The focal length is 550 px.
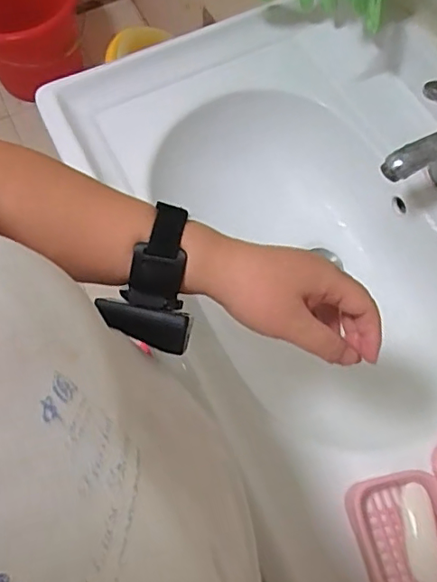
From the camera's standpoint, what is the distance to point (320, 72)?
27.94 inches

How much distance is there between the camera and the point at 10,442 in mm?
197

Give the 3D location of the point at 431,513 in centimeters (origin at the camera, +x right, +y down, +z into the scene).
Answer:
(19.2, 20.0, 53.6)

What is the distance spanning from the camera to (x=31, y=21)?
1.27m

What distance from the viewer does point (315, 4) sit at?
0.69 metres

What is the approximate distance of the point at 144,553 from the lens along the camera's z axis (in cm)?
21.4

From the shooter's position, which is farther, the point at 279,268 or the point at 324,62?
the point at 324,62

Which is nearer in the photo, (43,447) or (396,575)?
(43,447)

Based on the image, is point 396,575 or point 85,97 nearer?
point 396,575

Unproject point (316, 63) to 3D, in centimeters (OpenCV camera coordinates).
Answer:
(12.9, -30.2, 71.1)

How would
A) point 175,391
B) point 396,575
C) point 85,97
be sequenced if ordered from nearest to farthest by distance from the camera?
point 175,391 → point 396,575 → point 85,97

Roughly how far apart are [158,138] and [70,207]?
0.40 meters

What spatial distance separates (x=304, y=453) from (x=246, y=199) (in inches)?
14.44

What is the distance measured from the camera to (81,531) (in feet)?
0.66

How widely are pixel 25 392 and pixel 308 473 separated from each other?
0.40 m

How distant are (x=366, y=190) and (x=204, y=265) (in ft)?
1.55

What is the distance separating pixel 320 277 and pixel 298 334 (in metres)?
0.04

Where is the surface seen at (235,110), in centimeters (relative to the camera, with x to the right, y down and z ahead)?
(2.2, -24.1, 71.2)

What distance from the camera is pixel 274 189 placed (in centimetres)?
77.9

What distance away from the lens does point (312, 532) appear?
0.55m

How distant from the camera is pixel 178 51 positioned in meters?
0.69

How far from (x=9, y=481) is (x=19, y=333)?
0.185 feet

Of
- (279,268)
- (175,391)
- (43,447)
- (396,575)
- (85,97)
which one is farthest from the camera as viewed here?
(85,97)
